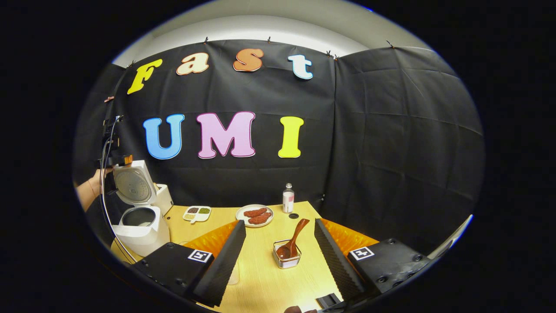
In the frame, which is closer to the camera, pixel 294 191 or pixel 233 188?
pixel 233 188

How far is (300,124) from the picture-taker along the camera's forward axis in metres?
0.934

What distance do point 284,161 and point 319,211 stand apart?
2.058 feet

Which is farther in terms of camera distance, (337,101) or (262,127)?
(337,101)

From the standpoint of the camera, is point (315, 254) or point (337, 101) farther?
point (337, 101)

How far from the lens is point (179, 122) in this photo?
67.5cm

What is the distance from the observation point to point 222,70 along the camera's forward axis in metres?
0.678

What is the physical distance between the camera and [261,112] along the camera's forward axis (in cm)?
83.2

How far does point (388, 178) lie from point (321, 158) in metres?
0.535

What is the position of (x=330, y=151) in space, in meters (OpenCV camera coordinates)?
(0.415, -0.073, 1.057)

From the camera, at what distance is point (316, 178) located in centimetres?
105.3

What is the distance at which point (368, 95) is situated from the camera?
744mm

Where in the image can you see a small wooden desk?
[265,278]

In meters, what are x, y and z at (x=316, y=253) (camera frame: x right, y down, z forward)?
(0.147, 0.408, 0.401)

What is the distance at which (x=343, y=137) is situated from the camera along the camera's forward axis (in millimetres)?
966

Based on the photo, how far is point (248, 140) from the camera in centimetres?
83.7

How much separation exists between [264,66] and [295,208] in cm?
109.5

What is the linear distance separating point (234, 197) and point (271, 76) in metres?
0.971
